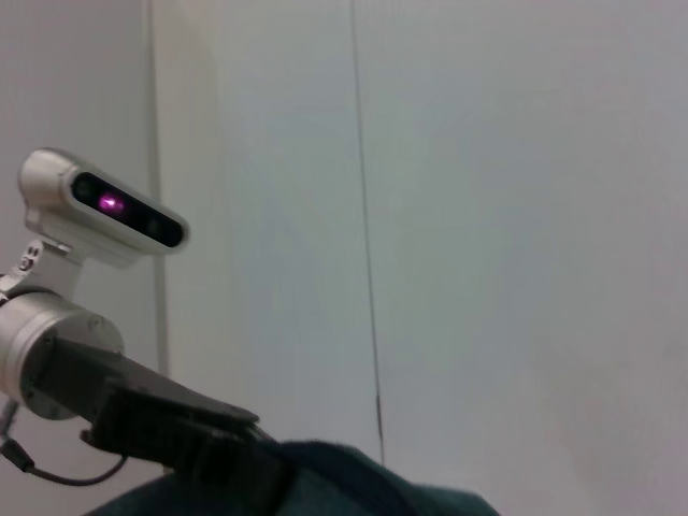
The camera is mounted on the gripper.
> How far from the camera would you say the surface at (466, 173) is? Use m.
Looks like 0.559 meters.
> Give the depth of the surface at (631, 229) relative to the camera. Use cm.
That's 44.1 centimeters.
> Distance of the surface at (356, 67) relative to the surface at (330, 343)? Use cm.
Around 30.2 centimeters.
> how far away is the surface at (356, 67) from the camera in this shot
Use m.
I'd estimate 0.677 meters.
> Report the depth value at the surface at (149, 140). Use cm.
Its depth is about 121.6 centimeters.
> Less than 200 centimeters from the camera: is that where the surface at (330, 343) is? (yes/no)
yes
